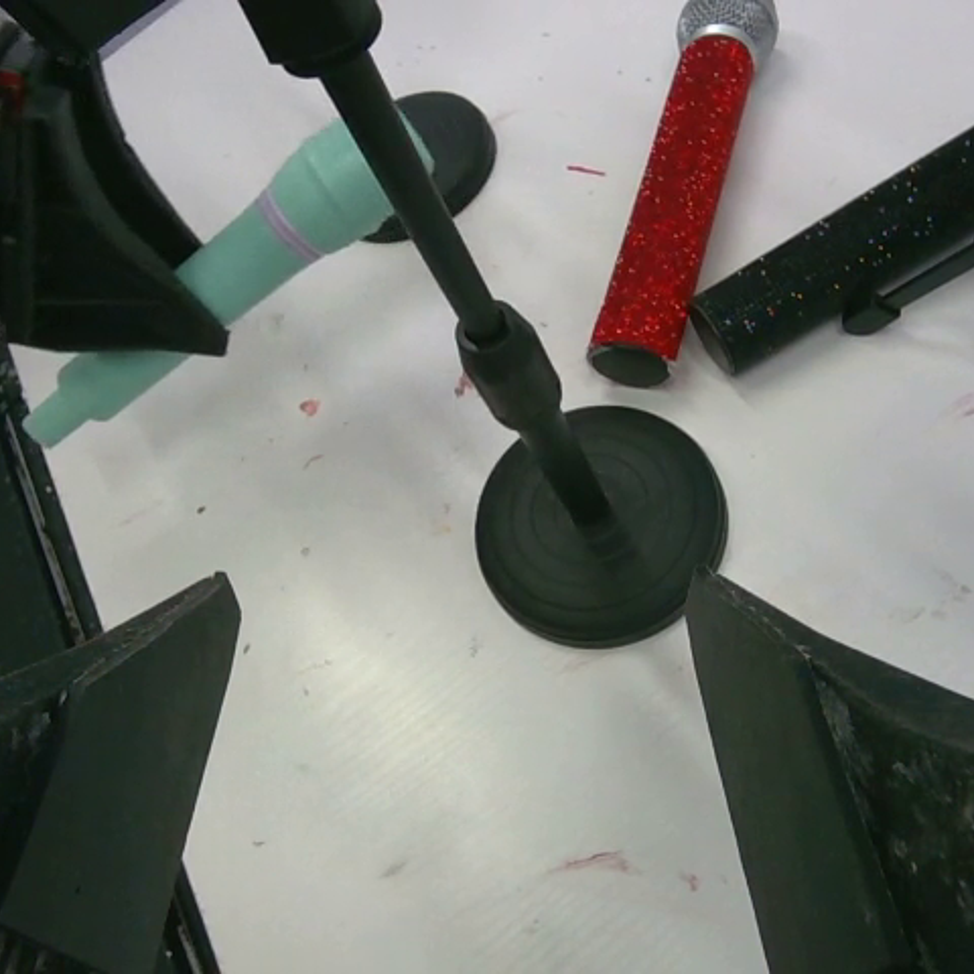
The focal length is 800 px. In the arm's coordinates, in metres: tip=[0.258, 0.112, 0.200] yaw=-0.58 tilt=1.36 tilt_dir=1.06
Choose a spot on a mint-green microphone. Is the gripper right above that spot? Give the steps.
Mint-green microphone: pixel (321, 201)
Going straight down, the gripper lands at: (628, 755)
Gap right in the picture ~ -0.084 m
Gap up in the picture ~ 0.198 m
Picture right, in the arm's axes = (cos(yaw), sin(yaw)) = (cos(-0.58), sin(-0.58)) = (0.836, -0.548)
Picture up, in the arm's axes = (-sin(yaw), cos(yaw)) = (0.548, 0.836)
Move = gap right * picture right + gap up * picture up = -0.084 * (0.836, -0.548) + 0.198 * (0.548, 0.836) = (0.038, 0.212) m
Goal = tip + move = (0.258, 0.112) + (0.038, 0.212) = (0.296, 0.324) m
Distance to move = sqrt(0.038**2 + 0.212**2) = 0.215 m
Lined up (within 0.02 m)? 0.215 >= 0.02, so no
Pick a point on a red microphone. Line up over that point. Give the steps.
Red microphone: pixel (723, 35)
Going straight down, the gripper lands at: (628, 755)
Gap right in the picture ~ 0.086 m
Gap up in the picture ~ 0.335 m
Picture right, in the arm's axes = (cos(yaw), sin(yaw)) = (cos(-0.58), sin(-0.58)) = (0.836, -0.548)
Picture up, in the arm's axes = (-sin(yaw), cos(yaw)) = (0.548, 0.836)
Move = gap right * picture right + gap up * picture up = 0.086 * (0.836, -0.548) + 0.335 * (0.548, 0.836) = (0.255, 0.233) m
Goal = tip + move = (0.258, 0.112) + (0.255, 0.233) = (0.513, 0.345) m
Distance to move = sqrt(0.255**2 + 0.233**2) = 0.345 m
Lined up already (within 0.02 m)? 0.345 >= 0.02, so no
